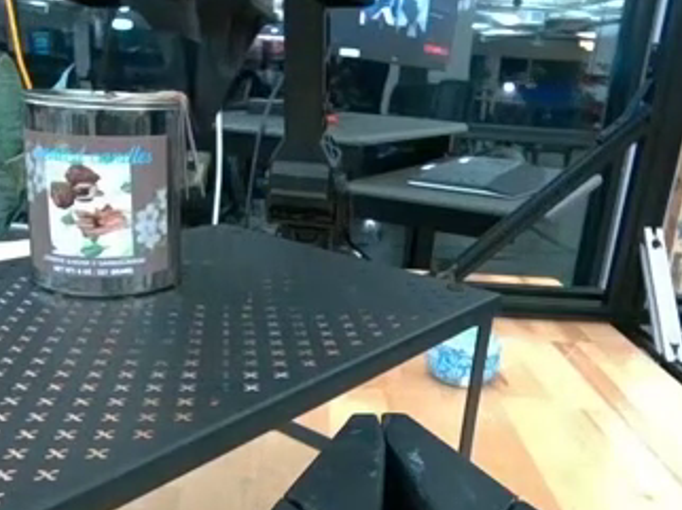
In this image, is the tin at (104, 187) less than 100mm from the tips of the fingers?

No

